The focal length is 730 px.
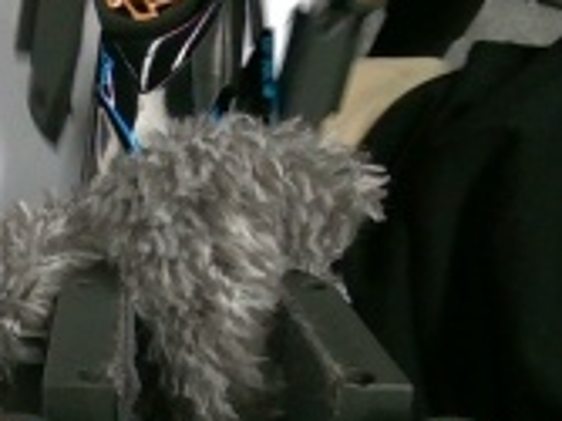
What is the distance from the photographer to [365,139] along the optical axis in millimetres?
375

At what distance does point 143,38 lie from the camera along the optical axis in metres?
0.175

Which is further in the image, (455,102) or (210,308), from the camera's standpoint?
(455,102)

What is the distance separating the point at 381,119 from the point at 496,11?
1.034 metres

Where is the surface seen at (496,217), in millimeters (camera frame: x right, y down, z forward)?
(80, 4, 306)

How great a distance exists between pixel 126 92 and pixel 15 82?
0.042m

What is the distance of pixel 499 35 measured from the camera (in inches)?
51.46

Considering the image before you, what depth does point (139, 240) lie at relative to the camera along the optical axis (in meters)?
0.103

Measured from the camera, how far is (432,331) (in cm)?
29.9

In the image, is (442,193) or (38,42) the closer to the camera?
(38,42)

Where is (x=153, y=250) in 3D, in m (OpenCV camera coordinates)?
(-0.018, 0.006, 0.101)

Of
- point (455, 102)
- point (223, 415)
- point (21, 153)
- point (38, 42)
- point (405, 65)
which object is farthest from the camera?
point (405, 65)

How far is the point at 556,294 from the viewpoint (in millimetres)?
286

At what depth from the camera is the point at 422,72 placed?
413 millimetres

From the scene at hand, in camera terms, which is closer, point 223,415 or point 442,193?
point 223,415

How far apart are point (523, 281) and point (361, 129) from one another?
12.1cm

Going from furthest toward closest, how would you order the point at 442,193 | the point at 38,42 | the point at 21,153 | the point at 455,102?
the point at 455,102
the point at 442,193
the point at 21,153
the point at 38,42

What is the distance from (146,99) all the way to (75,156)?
3.1 centimetres

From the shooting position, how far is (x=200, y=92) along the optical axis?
181 mm

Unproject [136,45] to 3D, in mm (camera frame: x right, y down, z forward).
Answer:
(-35, -39, 175)

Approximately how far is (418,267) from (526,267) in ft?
0.127

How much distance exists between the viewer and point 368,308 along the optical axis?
0.304 m

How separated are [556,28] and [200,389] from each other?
4.579ft
